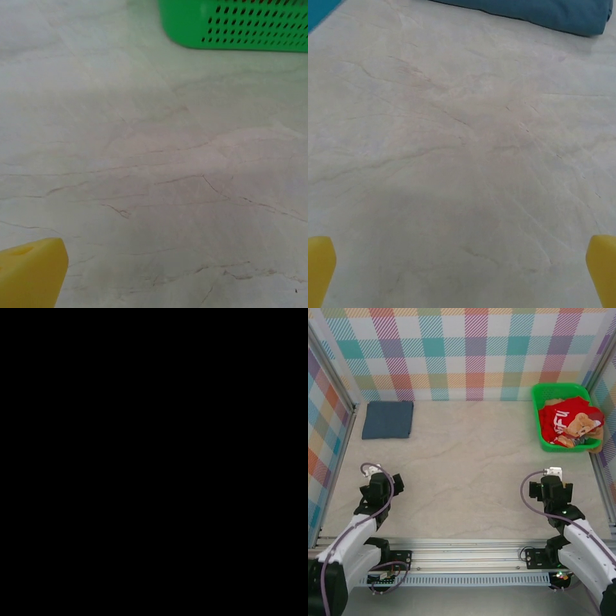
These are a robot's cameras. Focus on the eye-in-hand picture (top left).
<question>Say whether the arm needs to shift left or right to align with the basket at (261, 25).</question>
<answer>right</answer>
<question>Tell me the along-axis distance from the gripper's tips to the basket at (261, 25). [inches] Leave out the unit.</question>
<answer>7.5</answer>
